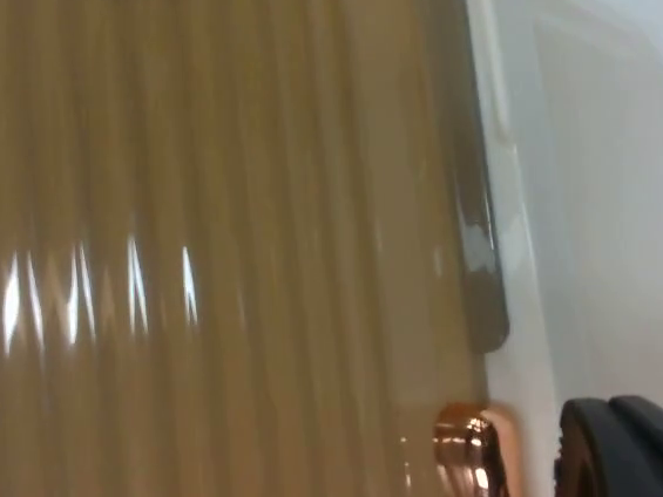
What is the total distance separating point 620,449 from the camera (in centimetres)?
11.8

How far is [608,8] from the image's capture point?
26.1 centimetres

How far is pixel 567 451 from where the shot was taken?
0.411 feet

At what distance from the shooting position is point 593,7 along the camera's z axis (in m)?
0.264

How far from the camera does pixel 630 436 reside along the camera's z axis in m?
0.120

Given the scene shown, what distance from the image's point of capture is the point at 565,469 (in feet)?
0.396
